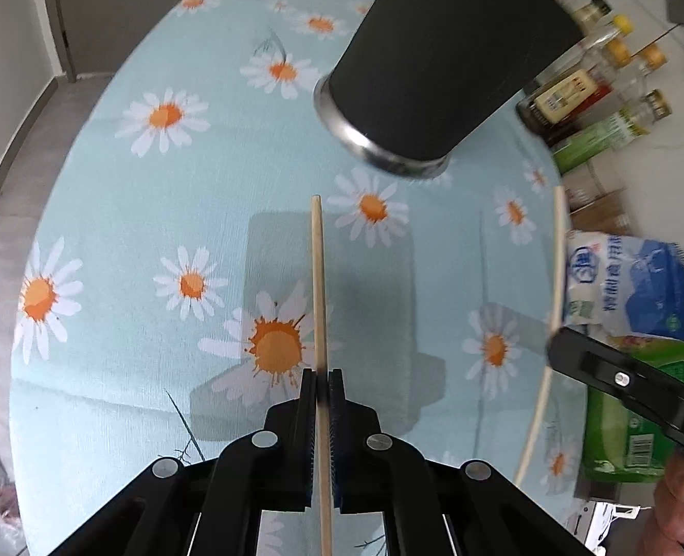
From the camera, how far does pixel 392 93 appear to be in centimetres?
17.6

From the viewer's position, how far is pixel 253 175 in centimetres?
17.6

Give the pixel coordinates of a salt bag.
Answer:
(631, 285)

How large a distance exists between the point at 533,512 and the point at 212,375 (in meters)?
0.141

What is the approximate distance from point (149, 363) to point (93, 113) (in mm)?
175

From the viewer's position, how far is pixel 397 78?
0.546 ft

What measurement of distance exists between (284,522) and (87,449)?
11.0 cm

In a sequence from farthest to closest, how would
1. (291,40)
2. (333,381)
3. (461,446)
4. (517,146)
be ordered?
(517,146)
(291,40)
(461,446)
(333,381)

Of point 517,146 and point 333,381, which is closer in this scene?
point 333,381

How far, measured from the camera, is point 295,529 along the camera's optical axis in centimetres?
12.9

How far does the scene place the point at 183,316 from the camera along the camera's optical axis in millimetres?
141

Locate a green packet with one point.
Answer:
[631, 440]

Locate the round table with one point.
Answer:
(127, 224)

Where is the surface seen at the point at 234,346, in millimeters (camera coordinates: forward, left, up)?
(147, 52, -33)

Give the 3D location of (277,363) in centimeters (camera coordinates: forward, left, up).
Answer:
(15.3, 3.2, -4.3)

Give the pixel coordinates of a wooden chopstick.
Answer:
(318, 285)

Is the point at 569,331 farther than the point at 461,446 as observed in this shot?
No

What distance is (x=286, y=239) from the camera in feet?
0.567

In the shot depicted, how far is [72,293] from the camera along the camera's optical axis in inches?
4.72

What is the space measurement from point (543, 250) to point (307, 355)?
10.09 inches

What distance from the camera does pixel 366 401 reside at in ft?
0.539
